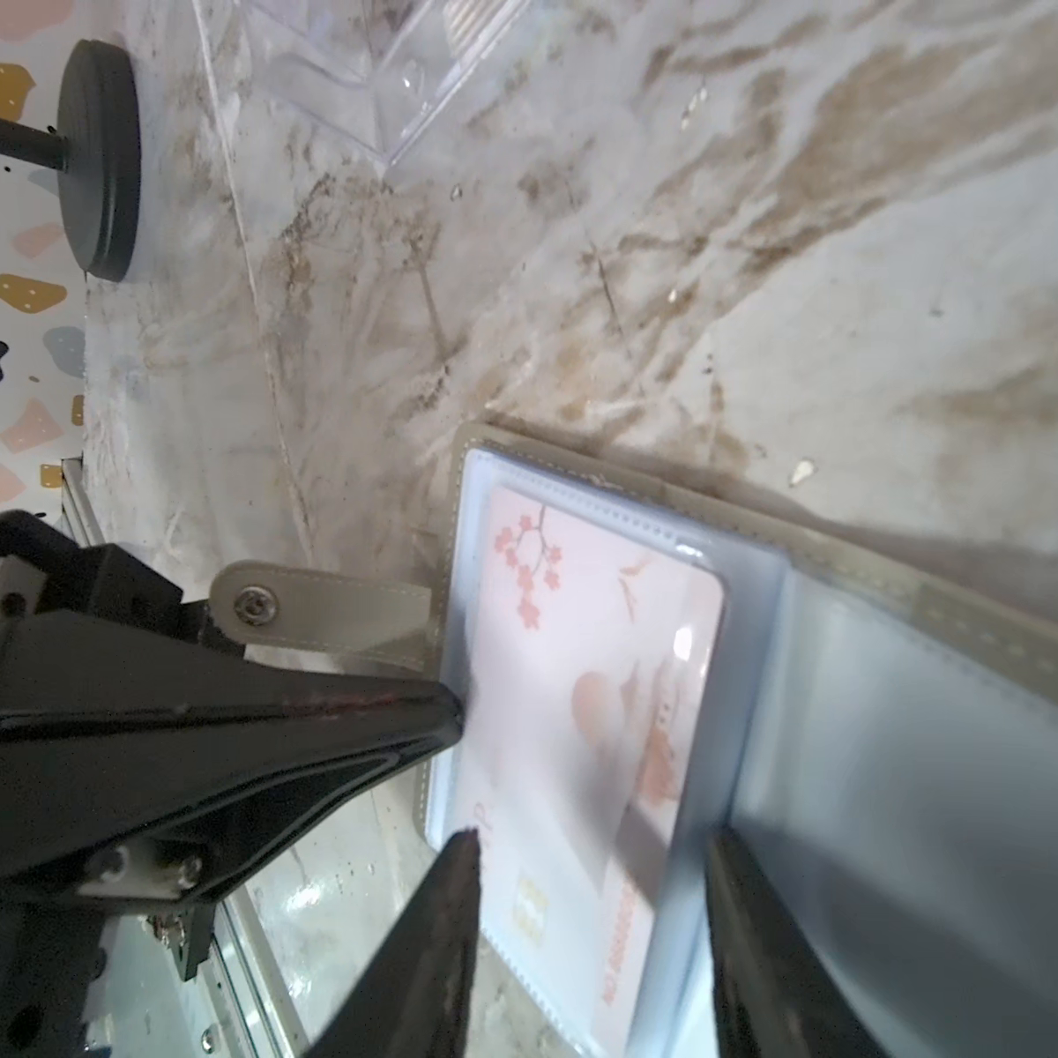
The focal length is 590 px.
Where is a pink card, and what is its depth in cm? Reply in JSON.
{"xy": [598, 614], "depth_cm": 10.0}
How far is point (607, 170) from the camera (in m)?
0.108
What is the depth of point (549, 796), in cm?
11.1
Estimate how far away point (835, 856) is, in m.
0.086
